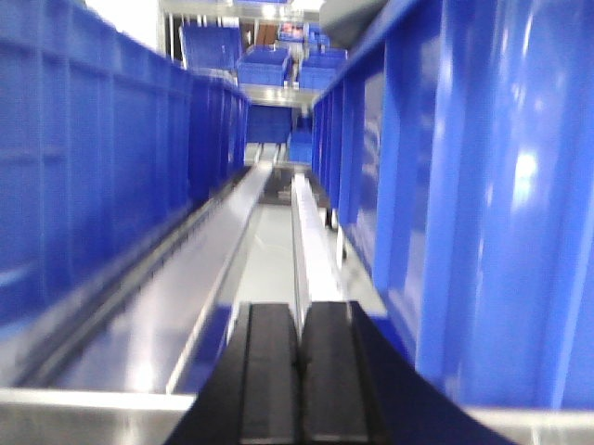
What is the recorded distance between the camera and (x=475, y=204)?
0.582 feet

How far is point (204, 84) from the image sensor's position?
24.26 inches

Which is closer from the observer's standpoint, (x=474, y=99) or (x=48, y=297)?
(x=474, y=99)

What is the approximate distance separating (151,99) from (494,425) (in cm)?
35.2

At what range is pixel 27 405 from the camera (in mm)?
189

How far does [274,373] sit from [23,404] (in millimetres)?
159

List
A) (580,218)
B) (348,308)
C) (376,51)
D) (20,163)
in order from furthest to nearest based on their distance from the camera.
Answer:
(376,51)
(20,163)
(580,218)
(348,308)

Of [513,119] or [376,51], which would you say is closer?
[513,119]

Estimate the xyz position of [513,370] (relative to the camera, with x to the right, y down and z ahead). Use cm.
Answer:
(8.6, 6.3, 18.2)

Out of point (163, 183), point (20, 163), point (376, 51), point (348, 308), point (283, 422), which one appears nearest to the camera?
point (283, 422)

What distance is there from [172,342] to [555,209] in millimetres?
188

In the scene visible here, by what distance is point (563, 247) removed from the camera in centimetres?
16.8

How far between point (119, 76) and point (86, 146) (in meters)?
0.071

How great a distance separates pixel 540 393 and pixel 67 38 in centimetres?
28.6

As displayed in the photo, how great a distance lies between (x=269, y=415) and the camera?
0.236ft

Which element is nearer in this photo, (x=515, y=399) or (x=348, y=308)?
(x=348, y=308)

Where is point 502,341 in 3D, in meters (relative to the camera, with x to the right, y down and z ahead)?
(0.080, 0.051, 0.180)

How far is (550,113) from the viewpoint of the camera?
0.161 m

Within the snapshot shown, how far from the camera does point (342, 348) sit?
90 millimetres

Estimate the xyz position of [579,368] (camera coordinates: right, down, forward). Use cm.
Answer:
(11.0, 6.1, 17.8)

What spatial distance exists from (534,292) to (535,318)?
0.42 inches

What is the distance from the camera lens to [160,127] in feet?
1.409

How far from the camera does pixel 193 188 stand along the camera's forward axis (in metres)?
0.603
